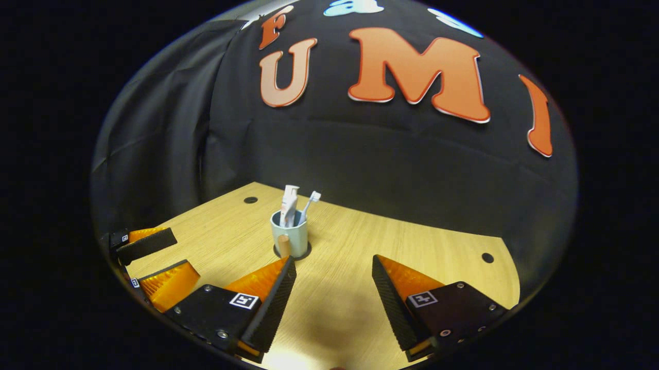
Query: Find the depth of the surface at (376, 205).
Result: Roughly 518 millimeters.
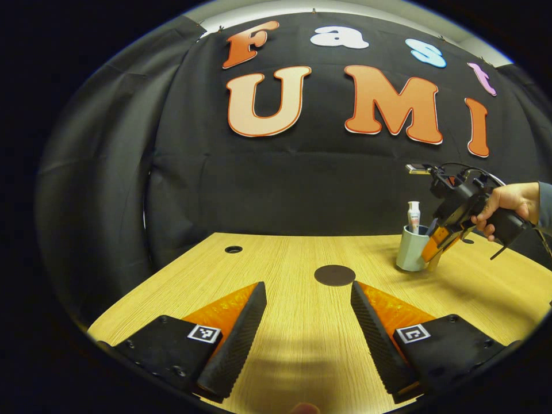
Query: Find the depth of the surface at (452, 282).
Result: Roughly 241 millimeters.
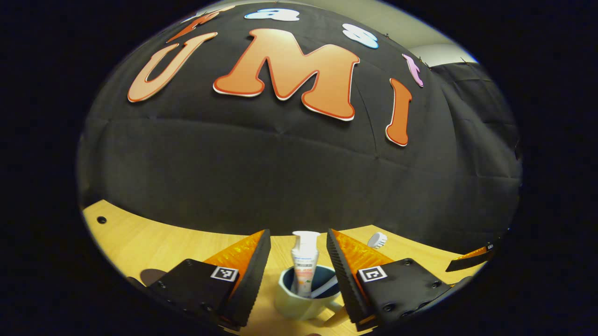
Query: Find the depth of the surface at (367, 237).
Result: Roughly 440 millimeters.
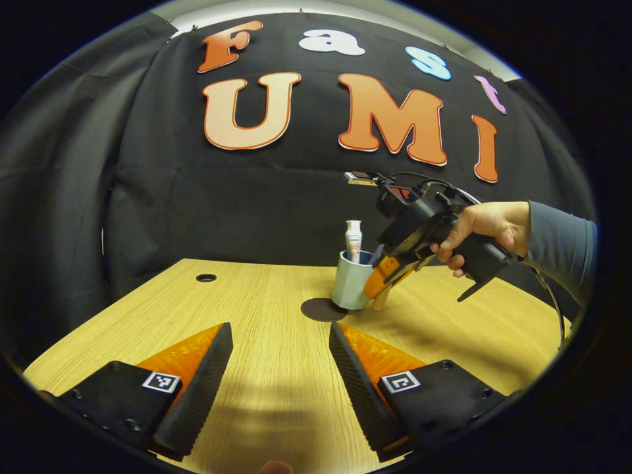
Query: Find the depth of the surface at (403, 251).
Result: Roughly 269 millimeters.
